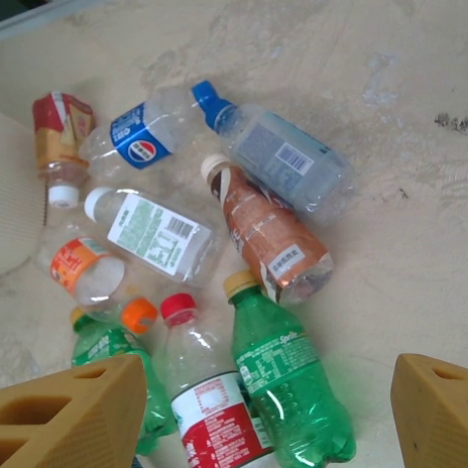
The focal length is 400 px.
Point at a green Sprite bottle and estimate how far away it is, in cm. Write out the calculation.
Location: (282, 378)
Edges: (249, 395), (319, 360)
Apparent size = sqrt((319 - 249)^2 + (395 - 360)^2) = 78 px
True size ≈ 5.8 cm
Distance from the camera = focal length * true size / apparent size = 400 * 5.8 / 78 = 29.7 cm
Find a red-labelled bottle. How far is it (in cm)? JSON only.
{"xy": [214, 403], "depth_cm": 29.6}
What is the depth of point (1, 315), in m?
0.489
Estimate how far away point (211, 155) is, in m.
0.388
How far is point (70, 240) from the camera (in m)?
0.440
